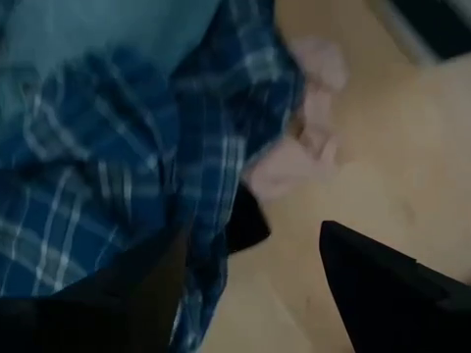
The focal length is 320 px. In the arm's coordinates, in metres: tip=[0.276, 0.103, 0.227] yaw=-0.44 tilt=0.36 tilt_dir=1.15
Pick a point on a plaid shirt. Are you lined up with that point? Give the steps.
Plaid shirt: at (74, 205)
Going straight down, the gripper lands at: (236, 198)
Error right in the picture ≈ -0.104 m
Error up in the picture ≈ 0.001 m
Picture right, in the arm's axes = (cos(yaw), sin(yaw)) = (cos(-0.44), sin(-0.44)) = (0.905, -0.426)
Picture up, in the arm's axes = (-sin(yaw), cos(yaw)) = (0.426, 0.905)
Move = error right * picture right + error up * picture up = -0.104 * (0.905, -0.426) + 0.001 * (0.426, 0.905) = (-0.094, 0.045) m
Goal = tip + move = (0.276, 0.103) + (-0.094, 0.045) = (0.182, 0.148) m
Distance to move = sqrt((-0.094)^2 + 0.045^2) = 0.104 m
Lined up (within 0.02 m)? 0.104 >= 0.02, so no
